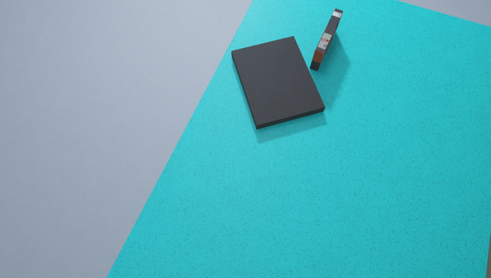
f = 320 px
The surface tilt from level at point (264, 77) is 0 degrees.
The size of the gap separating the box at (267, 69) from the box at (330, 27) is 0.5 inches.
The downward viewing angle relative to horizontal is 67 degrees.
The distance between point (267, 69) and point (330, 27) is 7.2 inches.
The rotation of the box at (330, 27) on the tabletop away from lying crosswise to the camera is 65 degrees.
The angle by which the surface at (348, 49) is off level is 0 degrees.
